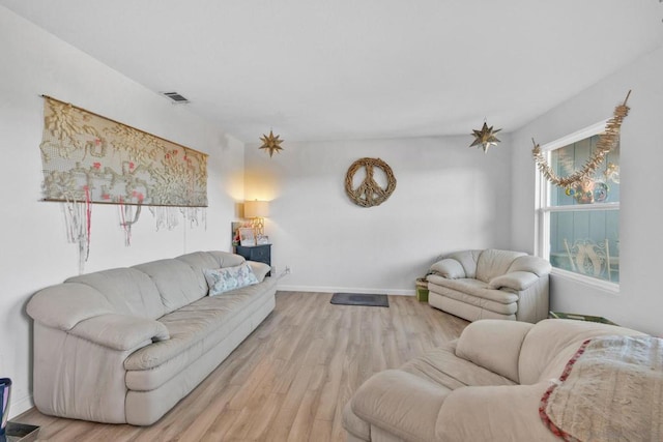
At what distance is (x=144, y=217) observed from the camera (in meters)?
3.14

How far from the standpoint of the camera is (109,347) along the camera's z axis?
1.87 meters

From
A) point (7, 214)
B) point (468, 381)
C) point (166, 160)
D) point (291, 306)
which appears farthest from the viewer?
point (291, 306)

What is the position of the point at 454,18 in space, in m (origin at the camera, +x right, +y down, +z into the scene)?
(0.79, -1.30, 1.99)

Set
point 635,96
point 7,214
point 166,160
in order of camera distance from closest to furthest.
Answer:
1. point 7,214
2. point 635,96
3. point 166,160

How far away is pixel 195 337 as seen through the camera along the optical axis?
7.41ft

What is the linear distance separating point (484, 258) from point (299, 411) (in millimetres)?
3504

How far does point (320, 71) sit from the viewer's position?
274 centimetres

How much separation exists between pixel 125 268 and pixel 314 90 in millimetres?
2422

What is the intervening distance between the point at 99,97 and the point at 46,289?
1.59 metres

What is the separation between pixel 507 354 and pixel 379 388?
91cm

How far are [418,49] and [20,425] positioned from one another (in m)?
3.54

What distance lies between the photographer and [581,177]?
10.3 feet

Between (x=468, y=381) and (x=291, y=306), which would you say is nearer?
(x=468, y=381)

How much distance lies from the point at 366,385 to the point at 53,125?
2.72m

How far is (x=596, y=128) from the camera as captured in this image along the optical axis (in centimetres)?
306

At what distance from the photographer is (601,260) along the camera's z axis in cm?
304

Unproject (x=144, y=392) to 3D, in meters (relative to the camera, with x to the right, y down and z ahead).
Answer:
(-1.14, 1.04, 1.88)

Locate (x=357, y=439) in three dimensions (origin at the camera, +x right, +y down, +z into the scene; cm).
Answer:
(11, 94, 133)

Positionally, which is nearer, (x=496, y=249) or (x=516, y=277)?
(x=516, y=277)

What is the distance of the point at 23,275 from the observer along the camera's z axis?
2.03 meters

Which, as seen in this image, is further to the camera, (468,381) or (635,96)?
(635,96)

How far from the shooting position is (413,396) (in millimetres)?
1195
